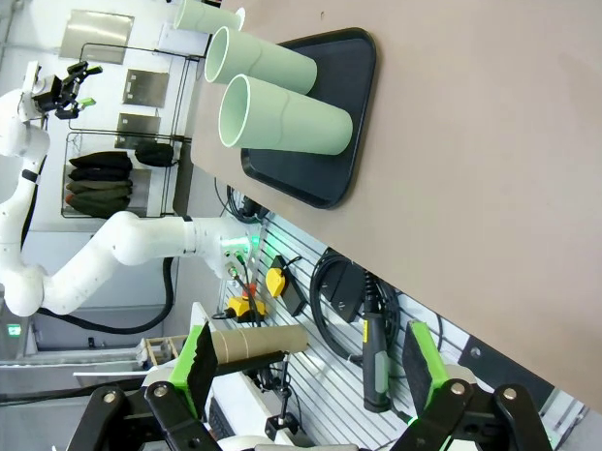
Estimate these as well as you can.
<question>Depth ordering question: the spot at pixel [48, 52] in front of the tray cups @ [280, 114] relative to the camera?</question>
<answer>no</answer>
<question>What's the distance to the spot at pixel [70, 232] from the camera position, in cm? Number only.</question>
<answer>353.4</answer>
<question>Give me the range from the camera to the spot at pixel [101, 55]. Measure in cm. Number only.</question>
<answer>329.3</answer>
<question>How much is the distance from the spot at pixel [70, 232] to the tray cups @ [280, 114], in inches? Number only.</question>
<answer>163.7</answer>
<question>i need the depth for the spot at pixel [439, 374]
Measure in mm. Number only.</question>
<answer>100</answer>
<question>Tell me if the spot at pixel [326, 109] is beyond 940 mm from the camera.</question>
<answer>no</answer>
